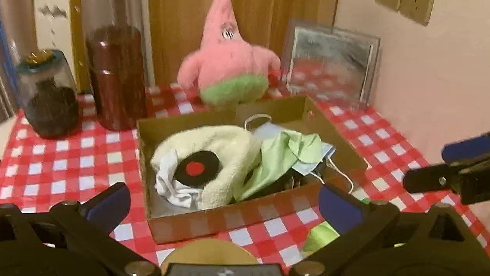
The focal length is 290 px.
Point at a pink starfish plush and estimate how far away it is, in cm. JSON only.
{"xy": [229, 67], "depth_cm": 56.7}
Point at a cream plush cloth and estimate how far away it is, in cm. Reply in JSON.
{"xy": [225, 137], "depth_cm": 44.3}
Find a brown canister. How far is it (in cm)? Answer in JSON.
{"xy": [116, 79], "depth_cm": 51.1}
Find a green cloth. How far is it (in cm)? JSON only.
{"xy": [283, 149], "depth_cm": 42.6}
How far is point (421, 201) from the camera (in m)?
0.418
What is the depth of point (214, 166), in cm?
40.7
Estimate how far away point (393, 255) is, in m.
0.056
